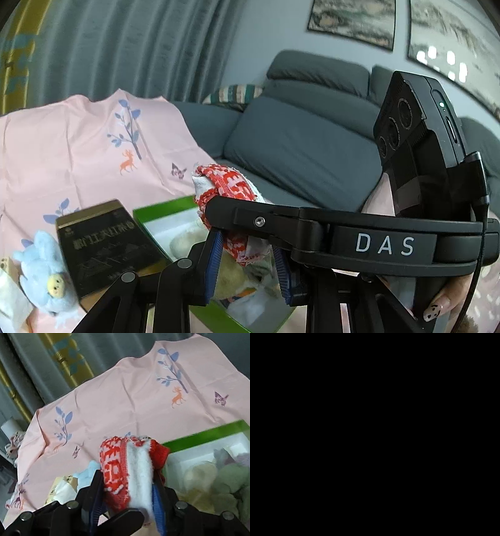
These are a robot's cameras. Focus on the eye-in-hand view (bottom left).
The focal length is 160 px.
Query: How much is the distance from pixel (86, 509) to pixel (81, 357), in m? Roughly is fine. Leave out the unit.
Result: 1.17
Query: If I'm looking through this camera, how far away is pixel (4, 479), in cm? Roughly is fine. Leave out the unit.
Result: 176
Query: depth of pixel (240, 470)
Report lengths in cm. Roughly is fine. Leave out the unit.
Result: 17
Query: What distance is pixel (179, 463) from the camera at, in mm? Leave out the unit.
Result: 357
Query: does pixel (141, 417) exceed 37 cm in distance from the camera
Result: yes
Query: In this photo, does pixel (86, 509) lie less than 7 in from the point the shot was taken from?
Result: yes
